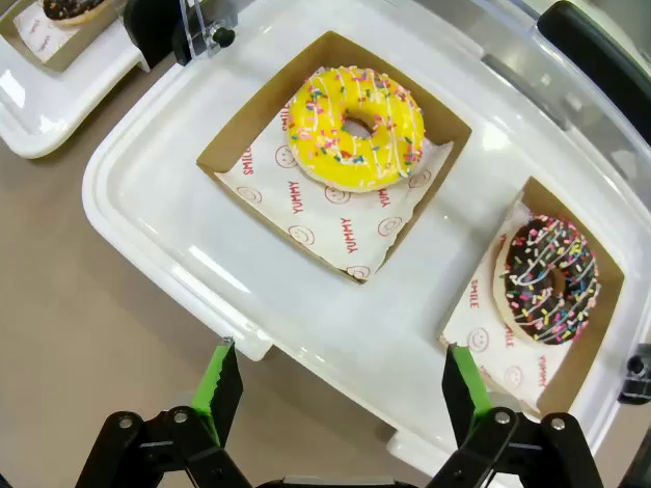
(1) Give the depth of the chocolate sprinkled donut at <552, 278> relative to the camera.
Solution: 23.0 centimeters
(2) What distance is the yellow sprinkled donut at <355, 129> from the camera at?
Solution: 24.8 centimeters
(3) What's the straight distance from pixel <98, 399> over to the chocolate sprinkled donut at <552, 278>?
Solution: 33.2 centimeters
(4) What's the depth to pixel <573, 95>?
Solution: 26.3 centimeters
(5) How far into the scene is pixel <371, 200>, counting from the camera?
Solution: 24.2 centimeters
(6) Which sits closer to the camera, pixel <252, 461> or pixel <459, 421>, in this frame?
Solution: Pixel <459, 421>
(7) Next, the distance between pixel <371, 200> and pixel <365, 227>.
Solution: 1.8 centimeters
